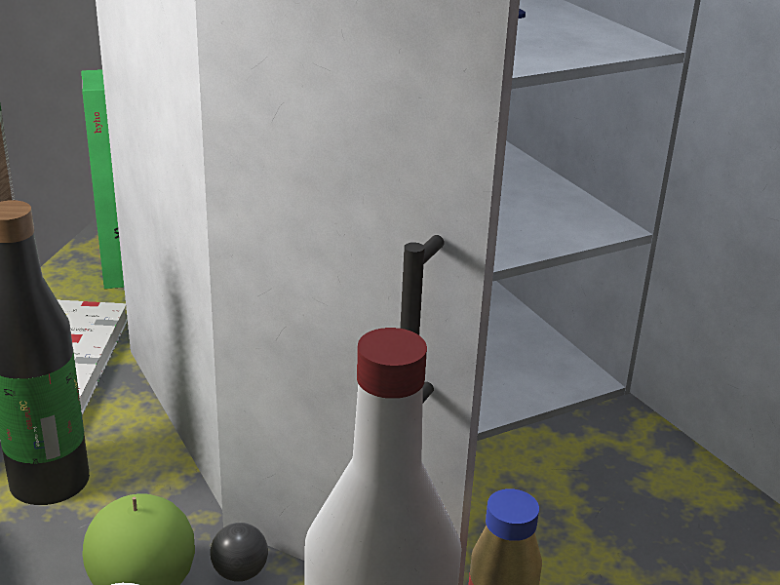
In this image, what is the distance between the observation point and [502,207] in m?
0.918

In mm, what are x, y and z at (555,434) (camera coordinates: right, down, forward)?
(139, 119, 911)

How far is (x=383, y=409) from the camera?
0.466 m

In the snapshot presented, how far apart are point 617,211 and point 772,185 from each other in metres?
0.167

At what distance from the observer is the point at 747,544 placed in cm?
80.3

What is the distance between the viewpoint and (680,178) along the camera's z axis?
848 millimetres

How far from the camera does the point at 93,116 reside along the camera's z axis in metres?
0.999

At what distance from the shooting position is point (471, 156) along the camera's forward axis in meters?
0.562

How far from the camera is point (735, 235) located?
32.00 inches

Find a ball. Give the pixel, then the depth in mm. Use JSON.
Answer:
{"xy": [239, 552], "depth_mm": 730}

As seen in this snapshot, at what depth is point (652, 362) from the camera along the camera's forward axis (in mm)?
927

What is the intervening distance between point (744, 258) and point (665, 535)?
0.215 m

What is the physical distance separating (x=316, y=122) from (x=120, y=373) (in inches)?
17.66

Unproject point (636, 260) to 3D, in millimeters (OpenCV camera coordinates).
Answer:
(207, -27, 910)

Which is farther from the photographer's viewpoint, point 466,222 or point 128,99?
point 128,99

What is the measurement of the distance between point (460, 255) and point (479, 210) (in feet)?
0.102

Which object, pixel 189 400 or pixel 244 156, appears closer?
pixel 244 156

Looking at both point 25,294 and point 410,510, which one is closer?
point 410,510
